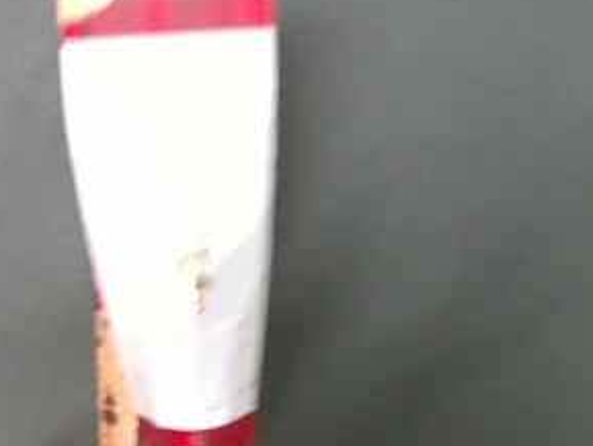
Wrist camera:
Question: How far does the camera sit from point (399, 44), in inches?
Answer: Approximately 9.2 inches.

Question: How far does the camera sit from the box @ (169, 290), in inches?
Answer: Approximately 6.1 inches.

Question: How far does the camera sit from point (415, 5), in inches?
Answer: Approximately 9.2 inches.

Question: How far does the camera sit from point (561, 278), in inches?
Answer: Approximately 9.7 inches.

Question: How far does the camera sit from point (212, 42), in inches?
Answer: Approximately 5.7 inches.

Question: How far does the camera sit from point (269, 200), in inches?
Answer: Approximately 6.4 inches.

